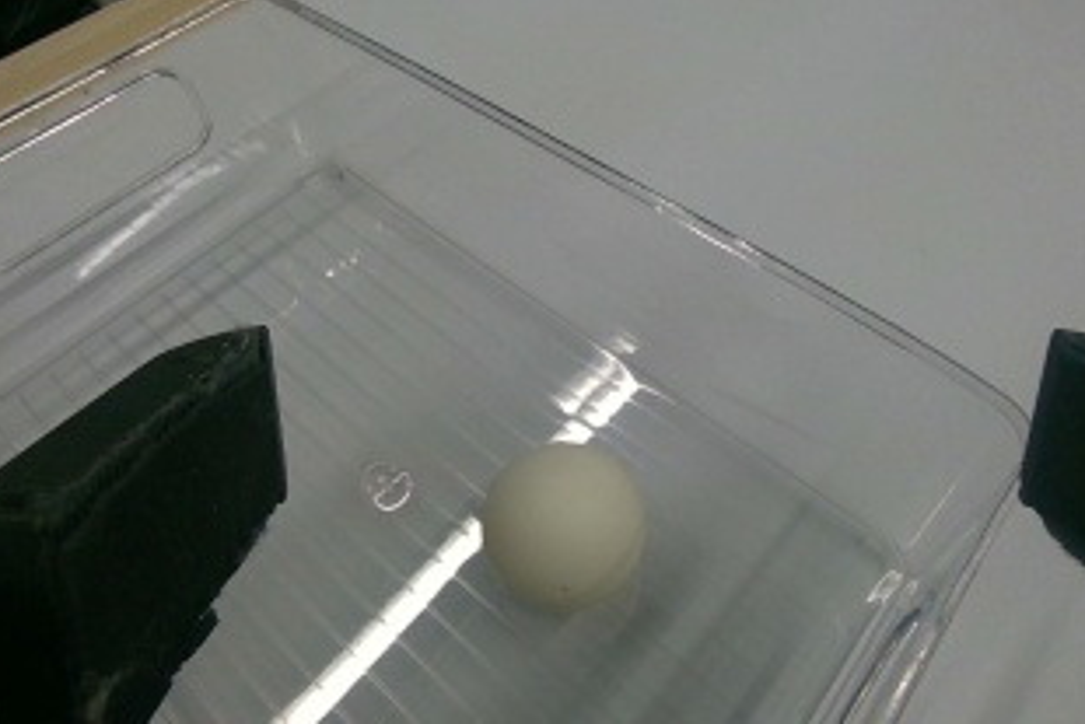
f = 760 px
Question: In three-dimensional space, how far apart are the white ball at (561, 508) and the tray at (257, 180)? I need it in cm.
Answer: 20.7 cm.

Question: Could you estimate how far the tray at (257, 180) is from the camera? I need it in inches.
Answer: 12.3 in.

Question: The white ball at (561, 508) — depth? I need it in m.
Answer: 0.188 m.

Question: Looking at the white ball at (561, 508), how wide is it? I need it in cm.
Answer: 4.0 cm.

